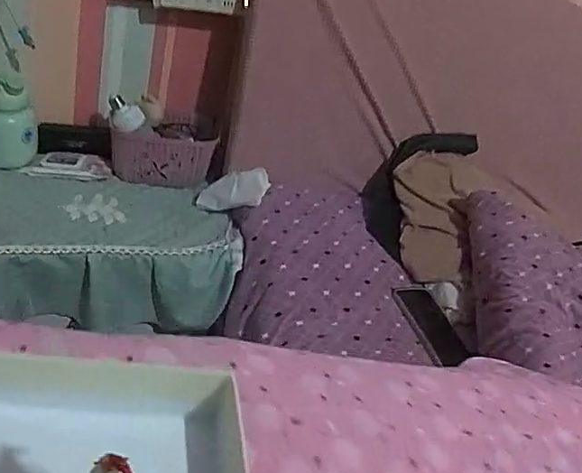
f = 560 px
Does the camera see the surface at (471,467) from a shorter distance than the surface at (432,7)? Answer: Yes
I'm trying to figure out how much farther back the surface at (32,286) is than the surface at (392,412). Any idea, in inches? Number only. Answer: 20
Estimate the camera's range to the surface at (339,456). (in inches) Number only. Answer: 10
